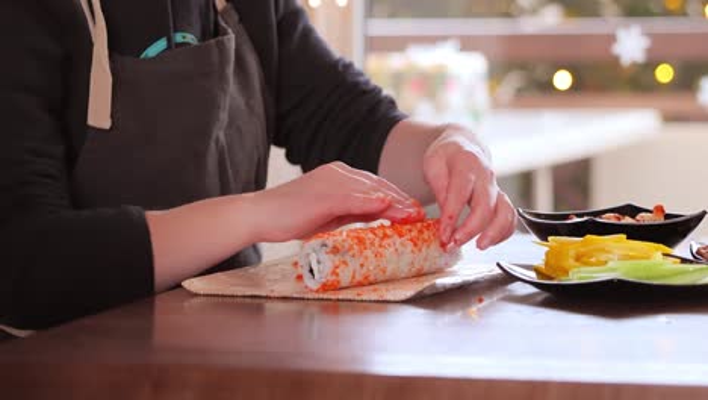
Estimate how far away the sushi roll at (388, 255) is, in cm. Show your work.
Endpoints: (300, 276), (460, 249)
Actual size ≈ 15.5 cm
Size in the image = √((460 − 300)² + (276 − 249)²) = 162 px
Focal length ≈ 1600 px
Depth = focal length × actual size / size in the image = 1600 × 15.5 / 162 = 153.1 cm
